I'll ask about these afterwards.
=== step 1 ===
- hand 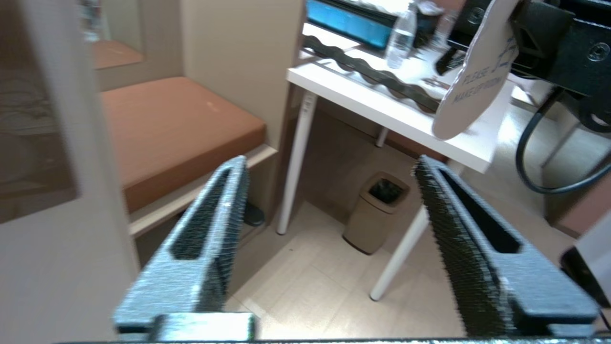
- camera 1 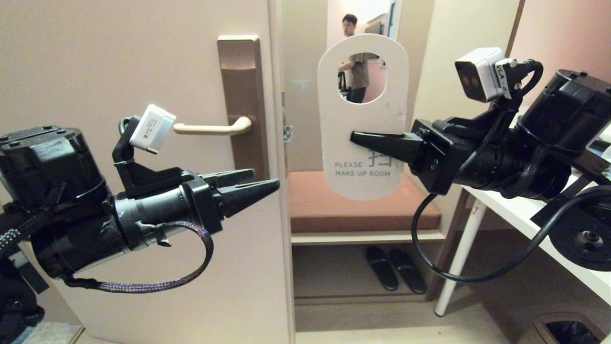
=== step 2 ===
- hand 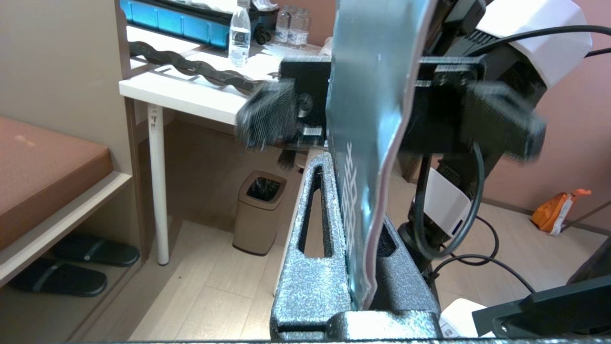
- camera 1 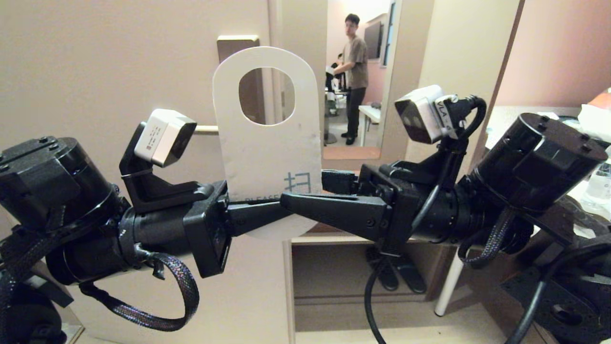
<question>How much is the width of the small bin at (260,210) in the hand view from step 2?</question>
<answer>about 18 centimeters</answer>
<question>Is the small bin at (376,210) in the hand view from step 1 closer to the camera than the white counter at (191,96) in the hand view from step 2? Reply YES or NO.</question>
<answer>NO</answer>
